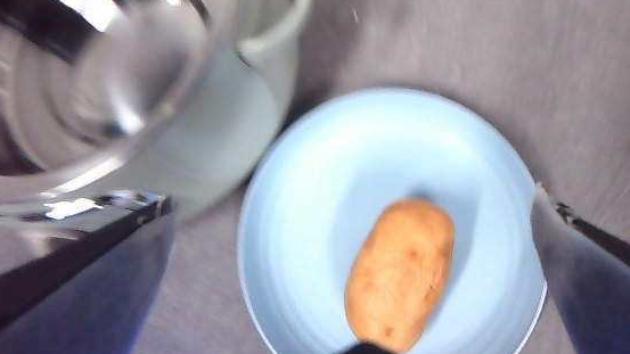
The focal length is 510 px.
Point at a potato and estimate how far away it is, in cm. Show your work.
Position in the image: (400, 273)
Edge pixels: (367, 341), (435, 204)
Span in the image = sqrt((435 - 367)^2 + (341 - 204)^2) = 153 px
Real span: about 8.8 cm
Depth = focal length * real span / span in the image = 510 * 8.8 / 153 = 29.3 cm
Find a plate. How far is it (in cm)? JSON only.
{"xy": [327, 183], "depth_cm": 37.0}
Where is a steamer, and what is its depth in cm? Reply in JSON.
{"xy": [240, 126], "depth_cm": 31.6}
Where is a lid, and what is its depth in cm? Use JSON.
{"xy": [88, 24], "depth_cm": 39.8}
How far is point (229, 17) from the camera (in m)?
0.272
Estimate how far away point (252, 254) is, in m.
0.349
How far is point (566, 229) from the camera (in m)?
0.094
